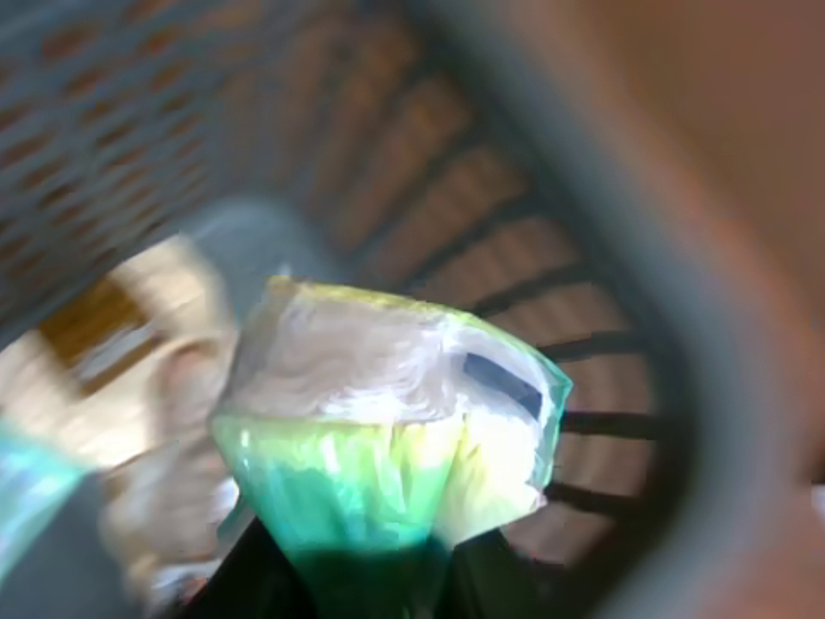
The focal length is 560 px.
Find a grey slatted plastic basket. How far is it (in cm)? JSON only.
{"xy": [647, 258], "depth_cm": 19.9}
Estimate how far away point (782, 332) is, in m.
0.540
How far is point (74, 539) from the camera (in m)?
0.349
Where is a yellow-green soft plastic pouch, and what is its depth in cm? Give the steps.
Location: (389, 413)
Edge pixels: (212, 424), (544, 497)
Span in the image = √((544 - 212)² + (497 - 424)²) = 340 px
Actual span ≈ 4.3 cm
Distance from the camera = focal length · actual span / span in the image = 560 · 4.3 / 340 = 7.1 cm
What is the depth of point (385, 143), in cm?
29.0
